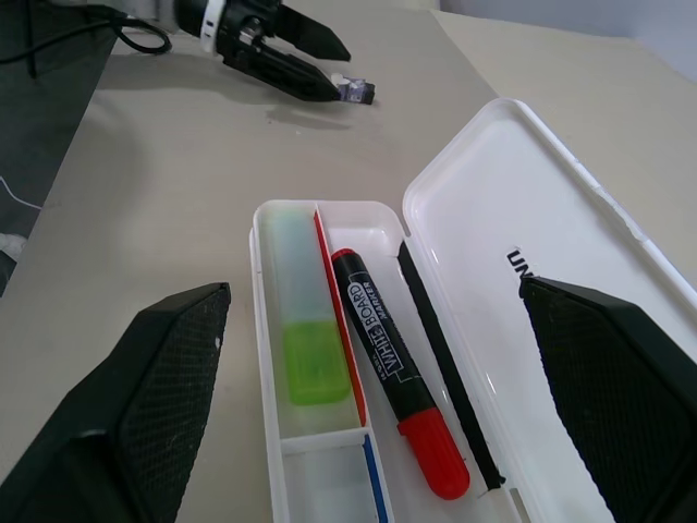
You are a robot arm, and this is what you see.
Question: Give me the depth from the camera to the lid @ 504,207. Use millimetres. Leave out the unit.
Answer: 193

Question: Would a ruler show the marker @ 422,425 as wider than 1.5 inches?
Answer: no

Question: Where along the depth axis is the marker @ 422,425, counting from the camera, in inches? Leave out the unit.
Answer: 6.6

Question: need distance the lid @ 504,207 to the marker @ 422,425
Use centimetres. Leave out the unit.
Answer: 10.2

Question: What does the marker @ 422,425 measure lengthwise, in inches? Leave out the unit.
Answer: 4.7

